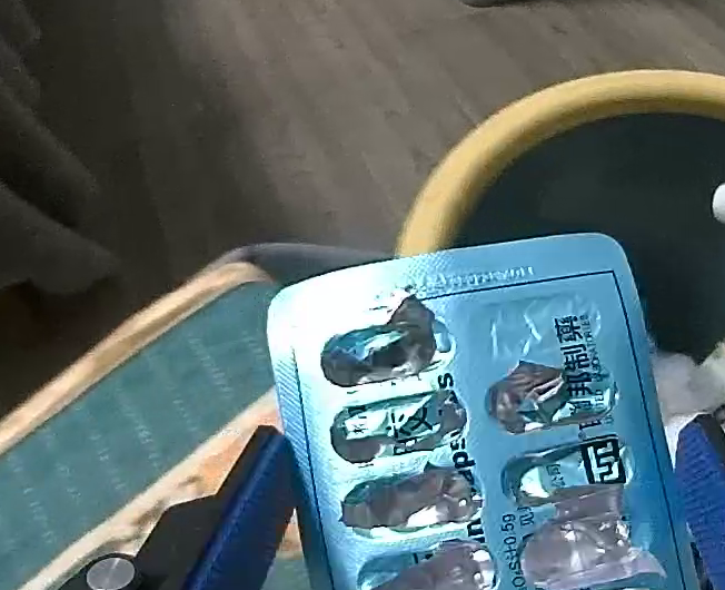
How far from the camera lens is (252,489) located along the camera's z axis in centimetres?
10.0

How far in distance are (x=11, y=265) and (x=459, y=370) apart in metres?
0.460

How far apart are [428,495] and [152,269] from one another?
53.8 cm

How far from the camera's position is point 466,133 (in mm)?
655

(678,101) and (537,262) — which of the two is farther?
(678,101)

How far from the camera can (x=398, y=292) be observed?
0.121 m

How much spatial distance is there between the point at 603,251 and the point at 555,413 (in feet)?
0.105

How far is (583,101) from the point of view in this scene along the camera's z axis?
0.288 metres

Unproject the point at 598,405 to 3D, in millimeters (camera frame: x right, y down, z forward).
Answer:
(40, 19, 112)

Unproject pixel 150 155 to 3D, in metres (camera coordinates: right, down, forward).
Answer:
(-0.227, -0.142, 0.688)

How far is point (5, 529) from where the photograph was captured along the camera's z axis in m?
0.242

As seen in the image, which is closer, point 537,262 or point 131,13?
point 537,262

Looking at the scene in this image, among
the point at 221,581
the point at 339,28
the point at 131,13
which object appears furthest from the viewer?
the point at 131,13

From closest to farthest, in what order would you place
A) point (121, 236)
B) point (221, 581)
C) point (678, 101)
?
1. point (221, 581)
2. point (678, 101)
3. point (121, 236)

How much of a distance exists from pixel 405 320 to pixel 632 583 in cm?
6.0

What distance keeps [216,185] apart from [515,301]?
57.1cm

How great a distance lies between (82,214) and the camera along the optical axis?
1.747 feet

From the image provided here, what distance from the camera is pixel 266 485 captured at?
4.10 inches

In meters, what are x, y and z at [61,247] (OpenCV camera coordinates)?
(-0.239, -0.034, 0.503)

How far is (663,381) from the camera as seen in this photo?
1.225ft

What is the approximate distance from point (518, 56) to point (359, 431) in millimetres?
686

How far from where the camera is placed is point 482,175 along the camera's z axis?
275 mm
